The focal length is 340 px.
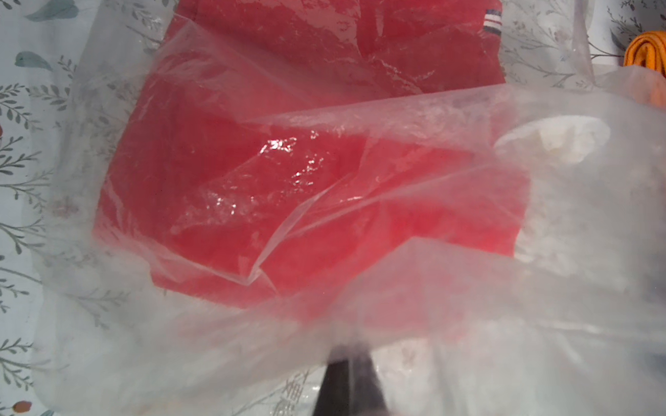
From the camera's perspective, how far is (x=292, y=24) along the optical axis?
23.5 cm

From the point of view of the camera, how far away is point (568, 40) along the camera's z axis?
321mm

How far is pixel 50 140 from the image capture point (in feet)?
0.742

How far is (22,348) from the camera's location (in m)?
0.210

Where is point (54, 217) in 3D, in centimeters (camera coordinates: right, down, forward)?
(-17.2, 0.4, 22.1)

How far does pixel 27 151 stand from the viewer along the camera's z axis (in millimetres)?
223

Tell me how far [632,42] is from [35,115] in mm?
506

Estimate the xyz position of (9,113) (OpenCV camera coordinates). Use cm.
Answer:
(-20.7, -5.8, 22.4)

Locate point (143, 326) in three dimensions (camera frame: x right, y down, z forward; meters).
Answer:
(-0.113, 0.065, 0.220)

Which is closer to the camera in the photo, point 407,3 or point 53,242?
point 53,242

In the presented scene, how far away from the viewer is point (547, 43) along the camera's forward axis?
0.315 metres

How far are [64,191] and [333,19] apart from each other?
0.680 feet

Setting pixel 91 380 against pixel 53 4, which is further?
pixel 53 4

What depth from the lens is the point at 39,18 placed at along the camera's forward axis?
0.234 m

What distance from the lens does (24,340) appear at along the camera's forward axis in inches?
8.32

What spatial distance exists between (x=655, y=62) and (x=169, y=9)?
42.9 cm

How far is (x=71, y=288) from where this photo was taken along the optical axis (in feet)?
0.716

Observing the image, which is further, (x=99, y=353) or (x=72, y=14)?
(x=72, y=14)

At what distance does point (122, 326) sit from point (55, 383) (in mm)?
40

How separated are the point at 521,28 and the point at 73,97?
38.0cm
